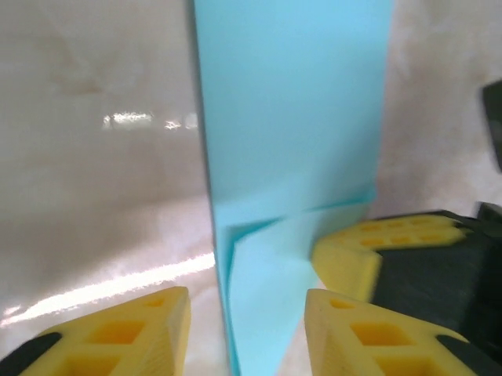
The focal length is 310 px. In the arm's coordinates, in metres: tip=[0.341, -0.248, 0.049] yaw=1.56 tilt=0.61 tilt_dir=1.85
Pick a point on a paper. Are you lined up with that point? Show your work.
Paper: at (294, 117)
Spot straight below the gripper: (197, 254)
Offset right in the image ≈ 0.046 m
Offset up in the image ≈ 0.052 m
Image right, in the arm's axes = (cos(yaw), sin(yaw)) = (cos(1.56), sin(1.56)) = (0.011, 1.000)
Image up, in the arm's axes = (-sin(yaw), cos(yaw)) = (-1.000, 0.011)
Move = offset right · image right + offset up · image up = 0.046 · (0.011, 1.000) + 0.052 · (-1.000, 0.011) = (-0.051, 0.047) m
Goal = tip + move = (0.341, -0.248) + (-0.051, 0.047) = (0.290, -0.201) m
Distance to move = √((-0.051)² + 0.047²) = 0.069 m
Lined up (within 0.02 m)? 0.069 ≥ 0.02, so no
